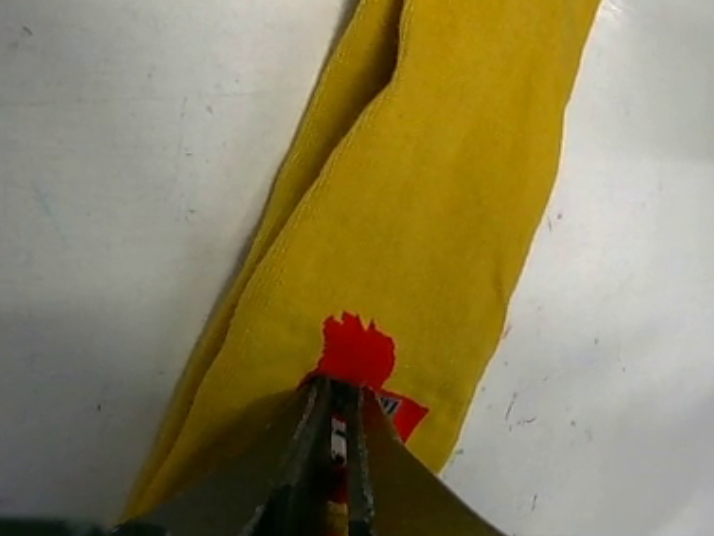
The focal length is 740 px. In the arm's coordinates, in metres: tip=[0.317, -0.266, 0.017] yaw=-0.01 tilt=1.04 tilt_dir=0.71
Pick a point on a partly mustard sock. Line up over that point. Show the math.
Partly mustard sock: pixel (377, 277)
Going straight down, the gripper lands at: (333, 399)
Gap right in the image ≈ 0.016 m
Gap up in the image ≈ 0.022 m
Image right, in the arm's axes = (cos(yaw), sin(yaw)) = (cos(-0.01), sin(-0.01)) = (1.000, -0.010)
Image up, in the arm's axes = (-sin(yaw), cos(yaw)) = (0.010, 1.000)
Move = gap right · image right + gap up · image up = 0.016 · (1.000, -0.010) + 0.022 · (0.010, 1.000) = (0.016, 0.022) m
New position = tip + move = (0.317, -0.266) + (0.016, 0.022) = (0.333, -0.244) m
Distance to move = √(0.016² + 0.022²) = 0.027 m
Lined up before the move (within 0.02 m)? 0.027 ≥ 0.02, so no
